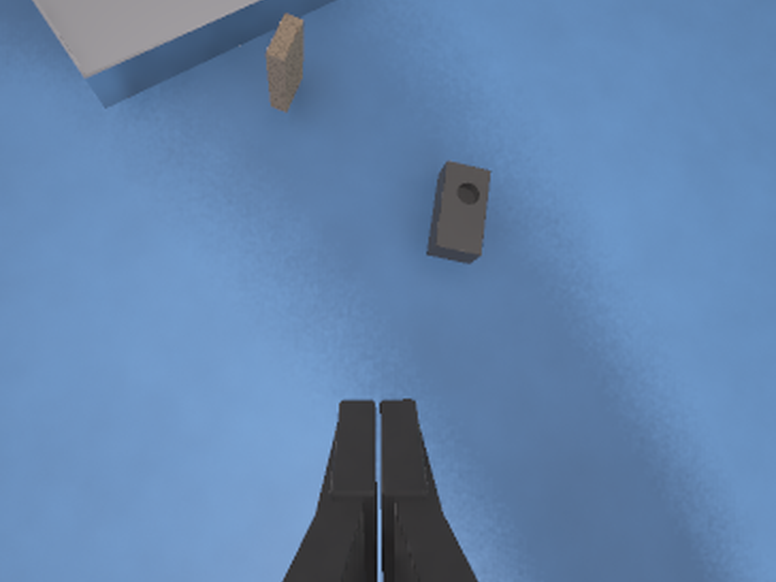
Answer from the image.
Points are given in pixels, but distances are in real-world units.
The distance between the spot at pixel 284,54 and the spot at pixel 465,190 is 0.14 m.
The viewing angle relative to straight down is 16 degrees.
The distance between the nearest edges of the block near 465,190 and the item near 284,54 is 0.11 m.
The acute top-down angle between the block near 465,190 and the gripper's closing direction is 79 degrees.
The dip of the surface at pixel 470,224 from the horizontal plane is 0 degrees.
